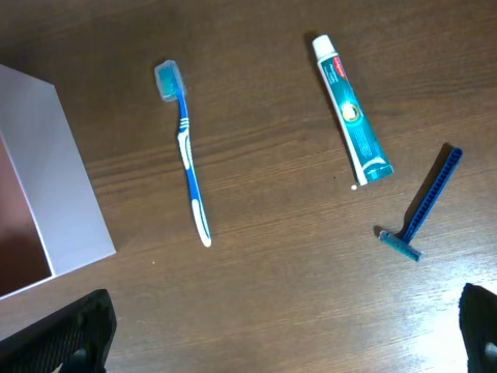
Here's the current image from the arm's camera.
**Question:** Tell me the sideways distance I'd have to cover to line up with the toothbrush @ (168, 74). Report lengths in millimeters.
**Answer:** Approximately 108 millimetres left.

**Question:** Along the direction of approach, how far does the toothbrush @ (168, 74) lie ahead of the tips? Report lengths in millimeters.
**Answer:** Roughly 279 millimetres.

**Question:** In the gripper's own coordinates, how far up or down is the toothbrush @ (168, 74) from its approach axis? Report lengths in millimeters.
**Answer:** About 33 millimetres up.

